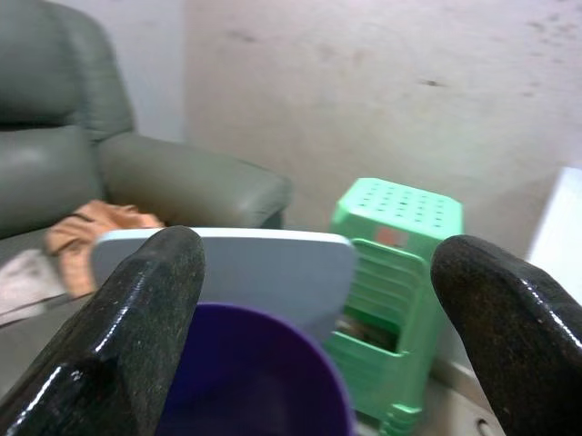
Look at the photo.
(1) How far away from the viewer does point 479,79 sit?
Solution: Around 0.863 m
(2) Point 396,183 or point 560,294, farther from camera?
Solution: Point 396,183
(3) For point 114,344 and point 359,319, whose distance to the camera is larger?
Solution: Point 359,319
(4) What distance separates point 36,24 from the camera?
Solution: Around 0.853 m
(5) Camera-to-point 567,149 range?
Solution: Around 0.816 m
